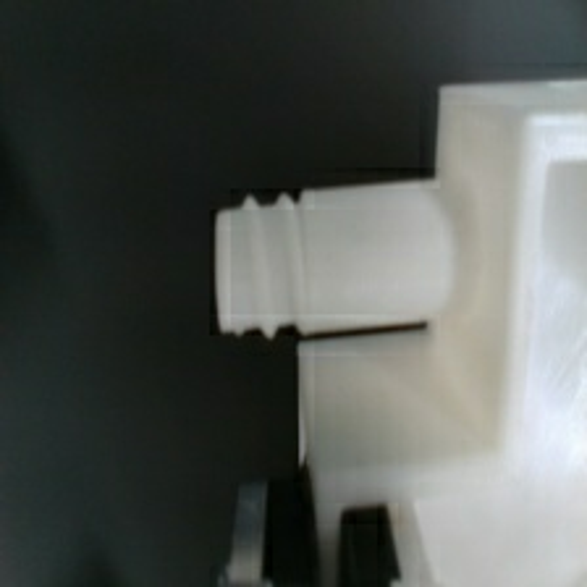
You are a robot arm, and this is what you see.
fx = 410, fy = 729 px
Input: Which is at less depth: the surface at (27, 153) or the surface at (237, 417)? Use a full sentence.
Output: Weighing the surface at (27, 153) against the surface at (237, 417) for camera distance, the nearer is the surface at (27, 153).
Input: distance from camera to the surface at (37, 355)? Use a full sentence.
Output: Seen from the camera, the surface at (37, 355) lies at a depth of 0.139 m.
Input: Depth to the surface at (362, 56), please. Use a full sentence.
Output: The camera sees the surface at (362, 56) at a depth of 0.132 m.
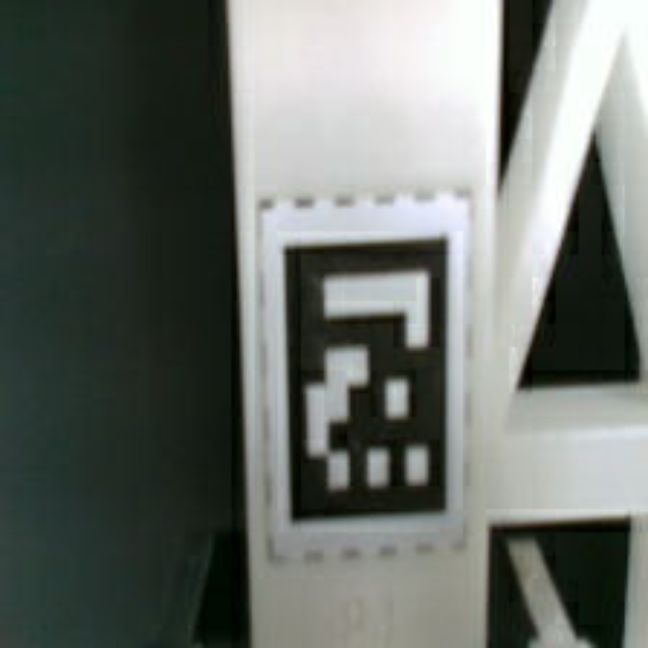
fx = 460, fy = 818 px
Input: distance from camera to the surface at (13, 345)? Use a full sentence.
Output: Seen from the camera, the surface at (13, 345) lies at a depth of 0.102 m.
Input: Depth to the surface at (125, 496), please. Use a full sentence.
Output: The camera sees the surface at (125, 496) at a depth of 0.106 m.
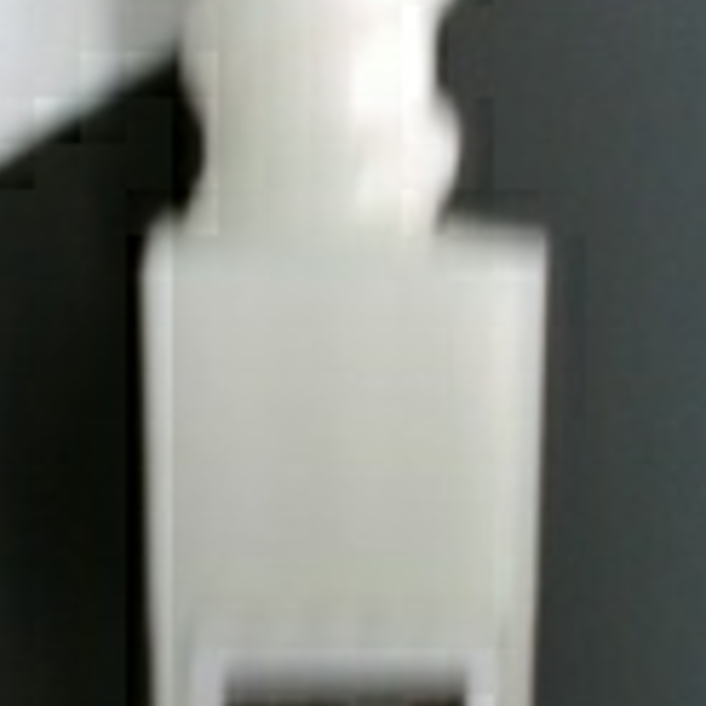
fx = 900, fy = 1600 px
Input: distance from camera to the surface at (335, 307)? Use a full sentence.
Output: Seen from the camera, the surface at (335, 307) lies at a depth of 0.070 m.
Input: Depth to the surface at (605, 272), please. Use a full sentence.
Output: The camera sees the surface at (605, 272) at a depth of 0.104 m.
